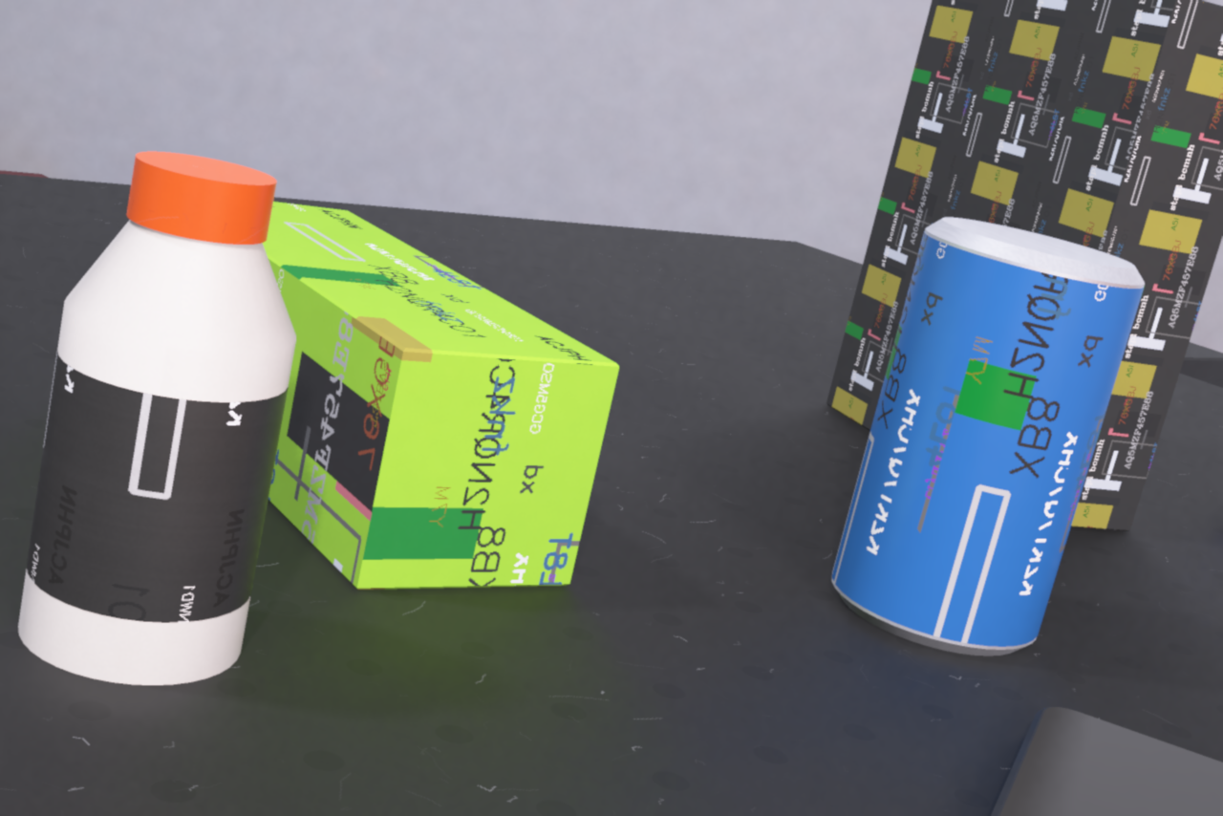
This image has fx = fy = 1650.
In this image, the depth of point (1111, 15) is roughly 63.7 cm.
In this image, the depth of the can near (983, 435) is roughly 47.6 cm.
In this image, the depth of point (983, 263) is roughly 47.0 cm.
In this image, the depth of the bottle near (161, 434) is roughly 34.6 cm.
In this image, the depth of the box near (427, 416) is roughly 43.3 cm.
